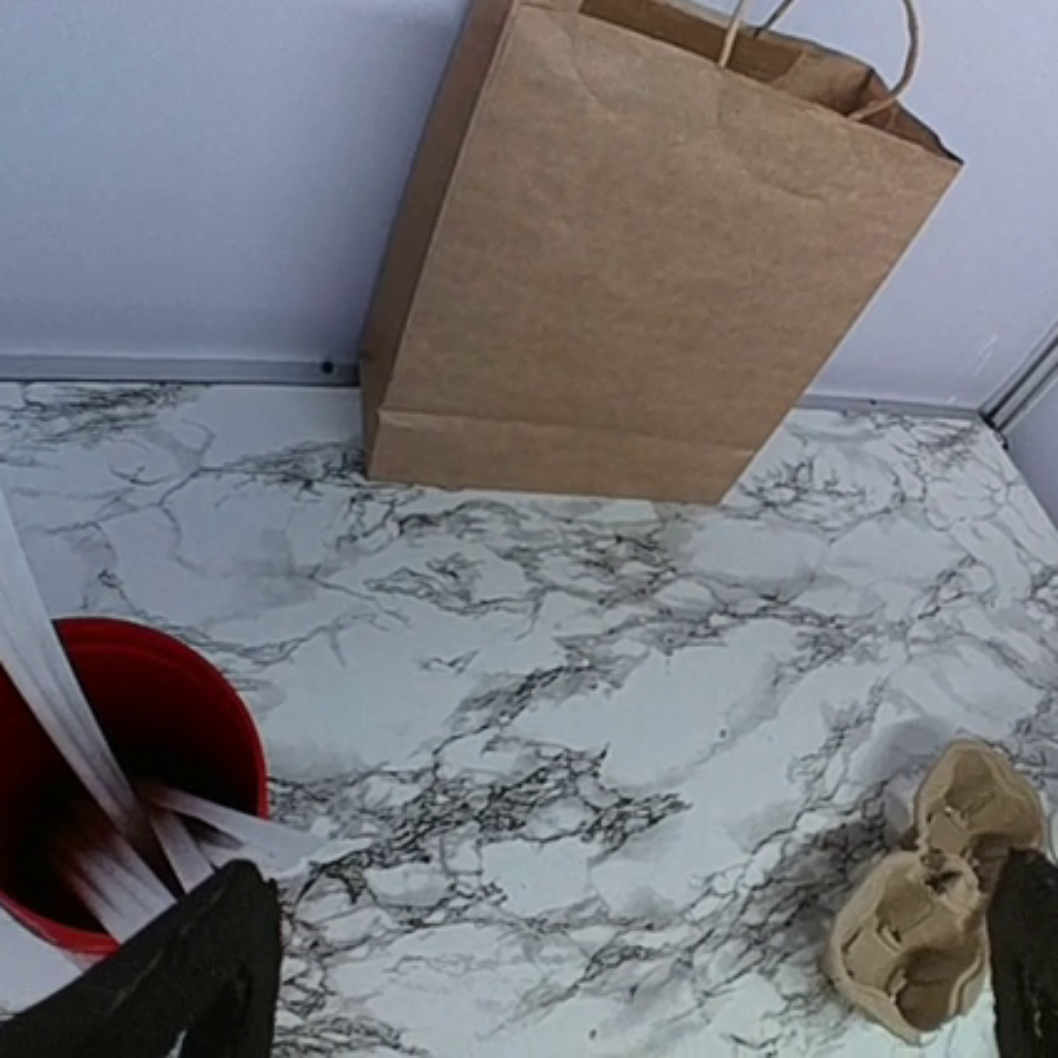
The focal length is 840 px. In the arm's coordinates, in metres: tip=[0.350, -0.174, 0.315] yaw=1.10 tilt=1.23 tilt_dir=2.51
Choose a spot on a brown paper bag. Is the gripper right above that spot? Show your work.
Brown paper bag: pixel (662, 198)
Going straight down, the gripper lands at: (349, 1050)
Offset right in the image ≈ 0.051 m
Offset up in the image ≈ 0.341 m
Image right, in the arm's axes = (cos(yaw), sin(yaw)) = (cos(1.10), sin(1.10)) = (0.454, 0.891)
Image up, in the arm's axes = (-sin(yaw), cos(yaw)) = (-0.891, 0.454)
Move = offset right · image right + offset up · image up = 0.051 · (0.454, 0.891) + 0.341 · (-0.891, 0.454) = (-0.281, 0.200) m
Goal = tip + move = (0.350, -0.174) + (-0.281, 0.200) = (0.069, 0.026) m
Distance to move = √((-0.281)² + 0.200²) = 0.345 m
Lined up (within 0.02 m)? 0.345 ≥ 0.02, so no
